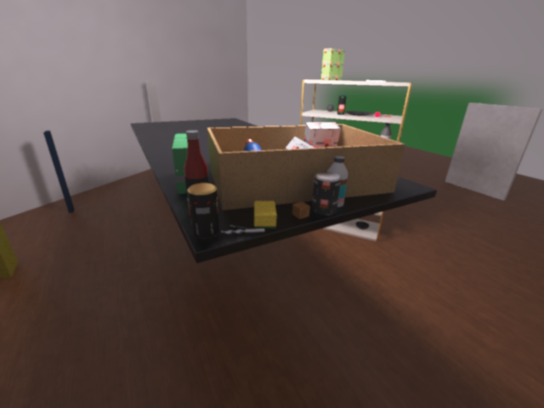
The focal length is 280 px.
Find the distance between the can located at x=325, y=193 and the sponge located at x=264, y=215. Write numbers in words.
nineteen centimetres
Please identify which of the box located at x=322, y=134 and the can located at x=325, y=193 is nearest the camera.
the can
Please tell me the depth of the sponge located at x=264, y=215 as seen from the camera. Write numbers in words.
seventy-one centimetres
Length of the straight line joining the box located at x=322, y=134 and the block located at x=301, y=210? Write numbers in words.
forty-four centimetres
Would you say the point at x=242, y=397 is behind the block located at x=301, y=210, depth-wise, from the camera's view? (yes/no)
yes
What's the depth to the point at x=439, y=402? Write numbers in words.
one hundred thirteen centimetres
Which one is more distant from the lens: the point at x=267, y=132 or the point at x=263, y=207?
the point at x=267, y=132
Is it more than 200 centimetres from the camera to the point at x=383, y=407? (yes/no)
no
